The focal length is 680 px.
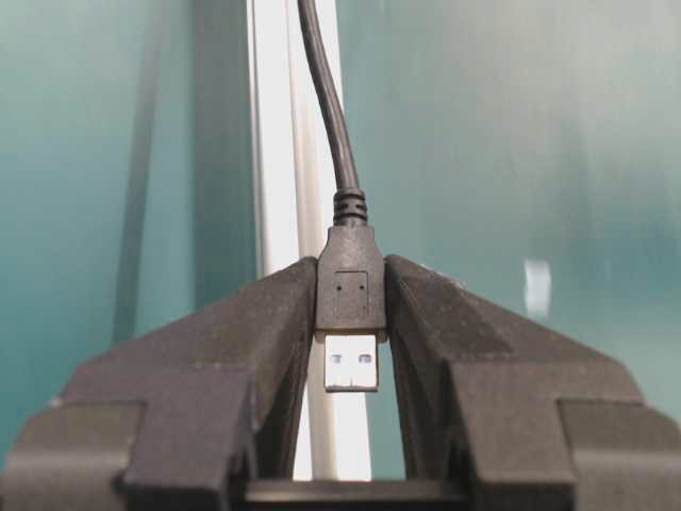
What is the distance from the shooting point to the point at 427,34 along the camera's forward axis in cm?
28.6

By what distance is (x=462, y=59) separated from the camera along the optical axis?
11.29 inches

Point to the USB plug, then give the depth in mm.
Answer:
(350,310), 131 mm

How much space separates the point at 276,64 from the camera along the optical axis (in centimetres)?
24.6

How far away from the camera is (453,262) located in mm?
261

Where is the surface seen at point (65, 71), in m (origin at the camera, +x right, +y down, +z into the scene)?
(-0.096, -0.066, 0.247)

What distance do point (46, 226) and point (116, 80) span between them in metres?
0.06

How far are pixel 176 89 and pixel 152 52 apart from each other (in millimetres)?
18

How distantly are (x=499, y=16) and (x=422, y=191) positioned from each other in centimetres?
9.4

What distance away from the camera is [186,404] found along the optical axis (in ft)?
0.24

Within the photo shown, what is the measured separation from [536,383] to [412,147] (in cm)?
20.3

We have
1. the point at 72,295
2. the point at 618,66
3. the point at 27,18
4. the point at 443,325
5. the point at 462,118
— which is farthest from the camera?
the point at 618,66

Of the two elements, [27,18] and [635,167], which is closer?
[27,18]

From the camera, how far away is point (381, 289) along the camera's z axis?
0.13 metres

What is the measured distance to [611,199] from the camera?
285 millimetres

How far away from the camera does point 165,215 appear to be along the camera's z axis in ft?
0.79

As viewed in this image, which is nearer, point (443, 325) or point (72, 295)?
point (443, 325)

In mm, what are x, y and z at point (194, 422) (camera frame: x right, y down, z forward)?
(-14, 18, 70)
